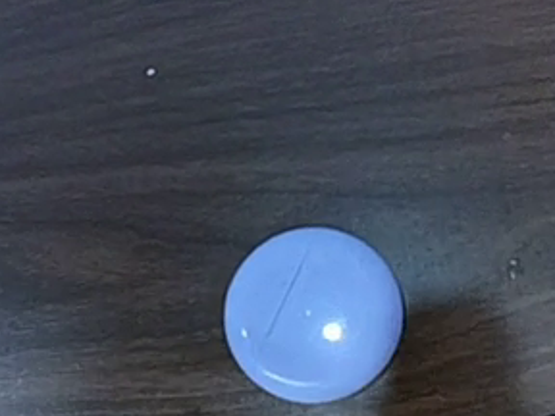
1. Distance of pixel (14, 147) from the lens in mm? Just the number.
231
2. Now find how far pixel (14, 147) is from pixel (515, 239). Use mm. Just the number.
178
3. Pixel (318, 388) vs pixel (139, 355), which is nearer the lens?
pixel (318, 388)
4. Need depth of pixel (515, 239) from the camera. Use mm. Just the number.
189
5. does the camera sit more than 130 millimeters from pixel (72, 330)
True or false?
True
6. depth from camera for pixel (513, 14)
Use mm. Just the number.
207
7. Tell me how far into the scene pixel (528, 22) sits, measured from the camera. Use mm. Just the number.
205
